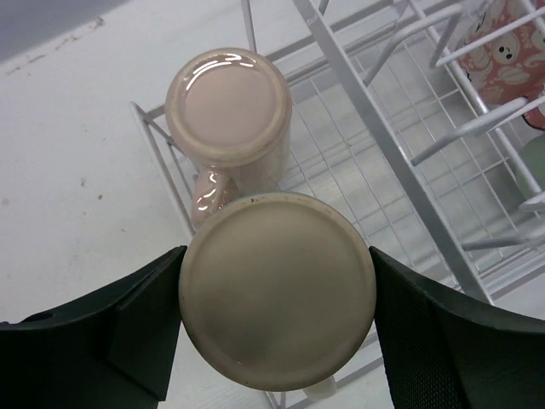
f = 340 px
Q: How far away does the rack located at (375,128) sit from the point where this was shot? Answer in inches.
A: 5.3 inches
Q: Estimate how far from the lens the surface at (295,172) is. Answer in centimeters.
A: 37.0 centimeters
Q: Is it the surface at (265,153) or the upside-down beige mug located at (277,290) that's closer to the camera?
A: the upside-down beige mug located at (277,290)
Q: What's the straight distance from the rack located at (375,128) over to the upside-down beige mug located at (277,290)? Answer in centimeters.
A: 7.5 centimeters
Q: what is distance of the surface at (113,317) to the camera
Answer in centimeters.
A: 8.1 centimeters
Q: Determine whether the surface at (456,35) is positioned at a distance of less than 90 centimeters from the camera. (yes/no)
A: yes
